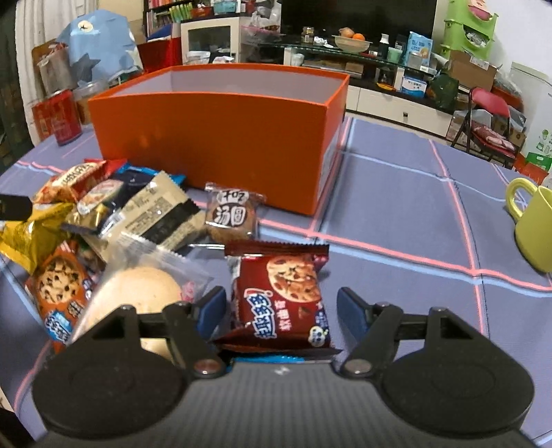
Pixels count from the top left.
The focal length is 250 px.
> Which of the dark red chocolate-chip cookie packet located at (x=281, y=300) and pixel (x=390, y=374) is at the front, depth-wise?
pixel (x=390, y=374)
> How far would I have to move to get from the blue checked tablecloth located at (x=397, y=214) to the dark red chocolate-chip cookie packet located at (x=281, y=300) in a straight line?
16.6 centimeters
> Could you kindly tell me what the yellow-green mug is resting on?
The yellow-green mug is resting on the blue-grey tablecloth with pinkish stripes.
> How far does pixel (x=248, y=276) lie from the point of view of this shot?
13.8 centimeters
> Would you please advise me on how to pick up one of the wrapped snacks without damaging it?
Please grip it gently by its sides, using only light pressure so the contents don't get crushed.
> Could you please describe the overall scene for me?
The view shows a table covered with a cloth, with a number of wrapped snacks and a large open container on it. Behind the table, a cluttered counter and shelves hold assorted household items. Dark gripper fingers reach in from the bottom of the view.
